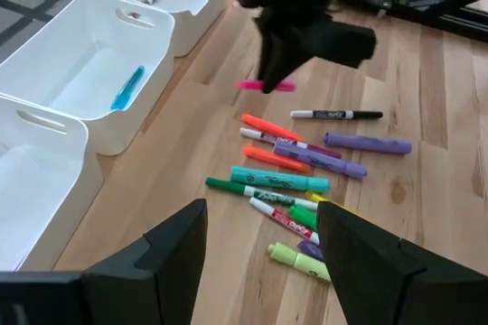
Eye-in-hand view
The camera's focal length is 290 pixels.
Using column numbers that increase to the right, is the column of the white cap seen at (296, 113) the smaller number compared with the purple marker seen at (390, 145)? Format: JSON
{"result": "yes"}
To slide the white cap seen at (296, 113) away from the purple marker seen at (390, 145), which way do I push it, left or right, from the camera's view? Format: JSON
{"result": "left"}
